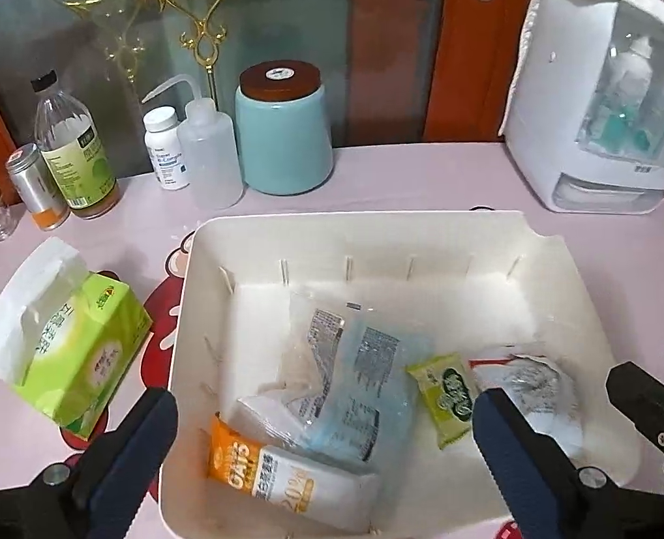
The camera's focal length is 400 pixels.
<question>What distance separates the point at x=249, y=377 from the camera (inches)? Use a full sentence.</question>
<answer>From the lens, the point at x=249, y=377 is about 12.9 inches away.</answer>
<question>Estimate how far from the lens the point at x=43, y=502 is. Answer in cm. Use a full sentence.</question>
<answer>In this image, the depth of the point at x=43, y=502 is roughly 5.4 centimeters.</answer>
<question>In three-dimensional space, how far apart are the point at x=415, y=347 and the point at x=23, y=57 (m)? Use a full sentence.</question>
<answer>Measured point to point, the point at x=415, y=347 and the point at x=23, y=57 are 0.577 meters apart.</answer>
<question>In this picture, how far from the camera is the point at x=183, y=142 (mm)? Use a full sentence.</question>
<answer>The range from the camera to the point at x=183, y=142 is 383 millimeters.</answer>
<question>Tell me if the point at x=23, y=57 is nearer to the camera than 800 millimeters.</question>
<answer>Yep</answer>
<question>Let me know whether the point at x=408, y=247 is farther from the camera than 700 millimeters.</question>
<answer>Nope</answer>
